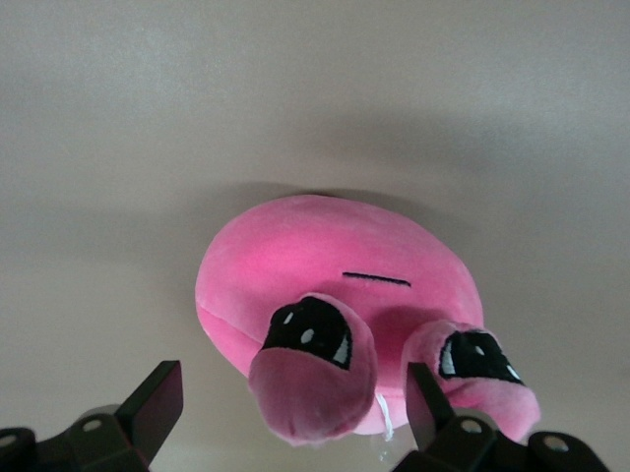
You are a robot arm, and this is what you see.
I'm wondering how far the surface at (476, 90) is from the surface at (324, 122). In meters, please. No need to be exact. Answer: Approximately 0.11 meters.
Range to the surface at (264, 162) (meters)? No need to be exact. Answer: Approximately 0.28 meters.
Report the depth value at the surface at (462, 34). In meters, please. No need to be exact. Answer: Approximately 0.26 meters.
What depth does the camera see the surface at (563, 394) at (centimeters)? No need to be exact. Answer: Approximately 38 centimeters.
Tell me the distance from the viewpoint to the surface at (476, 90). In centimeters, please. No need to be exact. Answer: Approximately 27 centimeters.
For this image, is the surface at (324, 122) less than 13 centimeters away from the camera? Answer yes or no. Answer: No.
